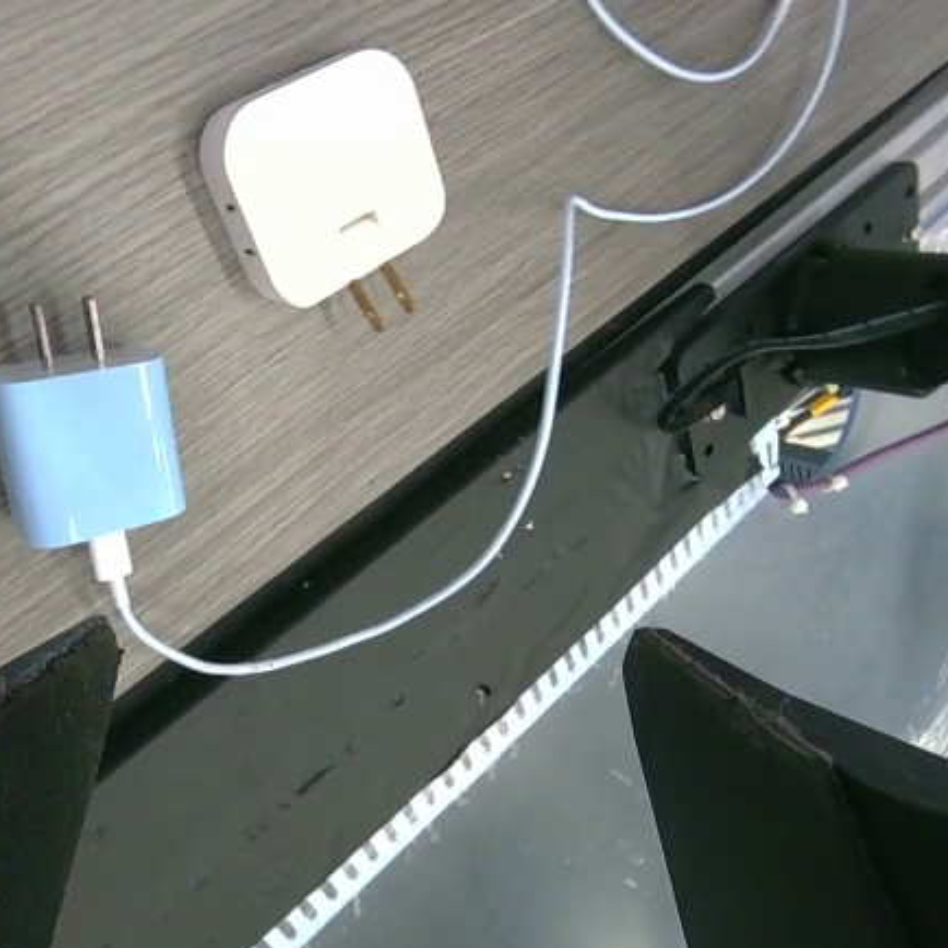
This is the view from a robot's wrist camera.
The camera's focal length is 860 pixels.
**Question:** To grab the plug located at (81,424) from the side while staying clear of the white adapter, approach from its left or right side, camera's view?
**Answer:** left

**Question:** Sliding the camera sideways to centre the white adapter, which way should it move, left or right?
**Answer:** left

